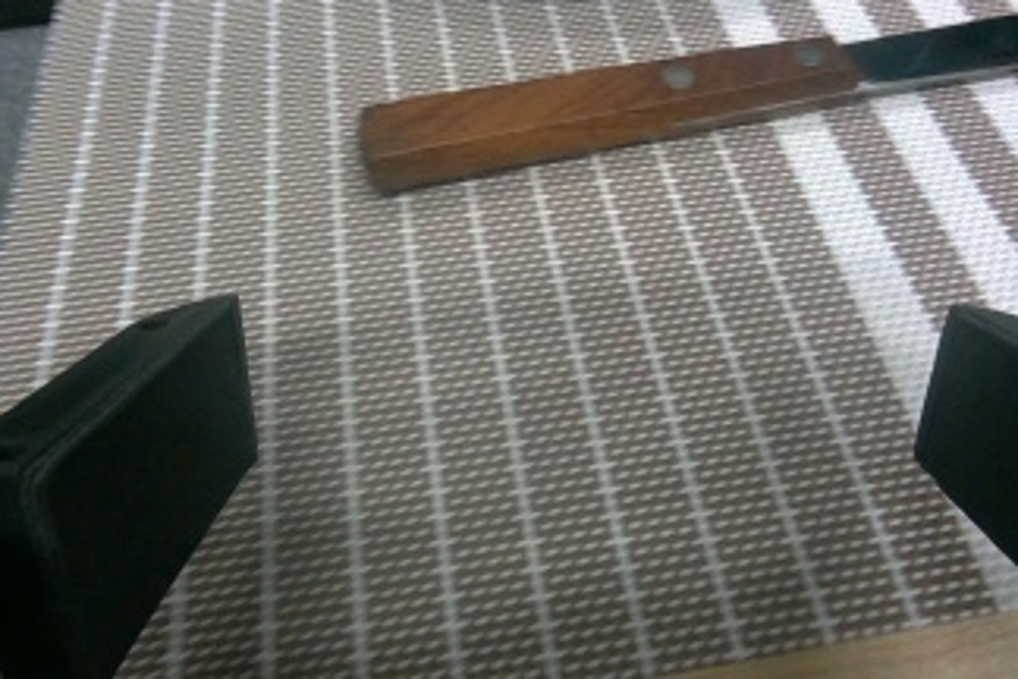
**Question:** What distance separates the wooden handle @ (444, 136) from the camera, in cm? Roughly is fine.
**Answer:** 13 cm

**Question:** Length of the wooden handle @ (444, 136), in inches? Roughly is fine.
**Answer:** 4 in

